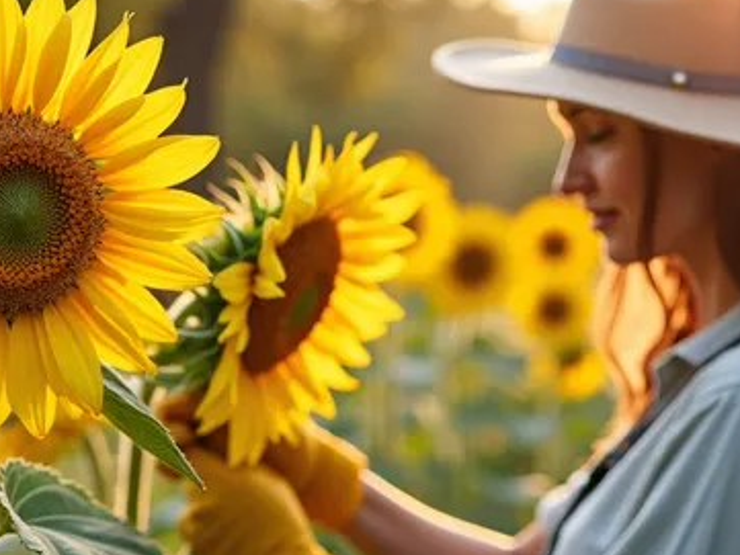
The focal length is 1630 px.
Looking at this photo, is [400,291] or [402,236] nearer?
[402,236]

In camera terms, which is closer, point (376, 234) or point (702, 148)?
point (376, 234)

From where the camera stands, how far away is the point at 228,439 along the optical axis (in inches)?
74.9

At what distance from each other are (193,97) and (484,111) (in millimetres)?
18081

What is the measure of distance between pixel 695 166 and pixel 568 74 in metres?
0.21

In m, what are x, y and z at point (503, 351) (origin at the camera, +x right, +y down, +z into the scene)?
(0.48, 0.27, 5.90)

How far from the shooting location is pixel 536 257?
554 cm

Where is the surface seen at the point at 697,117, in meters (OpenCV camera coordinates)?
(0.42, -0.20, 2.10)

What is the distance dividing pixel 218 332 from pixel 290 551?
0.37 metres

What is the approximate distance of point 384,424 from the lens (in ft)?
18.1

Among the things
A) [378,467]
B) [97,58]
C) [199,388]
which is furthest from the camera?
[378,467]

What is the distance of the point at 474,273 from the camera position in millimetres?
5455

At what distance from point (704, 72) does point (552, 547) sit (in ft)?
2.26

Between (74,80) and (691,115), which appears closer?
(74,80)

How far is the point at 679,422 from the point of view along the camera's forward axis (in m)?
2.04

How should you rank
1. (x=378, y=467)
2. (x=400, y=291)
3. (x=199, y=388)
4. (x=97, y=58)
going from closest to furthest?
(x=97, y=58)
(x=199, y=388)
(x=378, y=467)
(x=400, y=291)

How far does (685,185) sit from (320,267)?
68 cm

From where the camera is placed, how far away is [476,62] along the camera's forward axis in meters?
2.42

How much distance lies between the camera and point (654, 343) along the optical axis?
257cm

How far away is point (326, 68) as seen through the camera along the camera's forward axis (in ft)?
59.1

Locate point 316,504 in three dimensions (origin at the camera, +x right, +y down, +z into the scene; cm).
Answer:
(-8, 32, 231)

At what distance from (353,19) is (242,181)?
52.3 ft

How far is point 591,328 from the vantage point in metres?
2.79
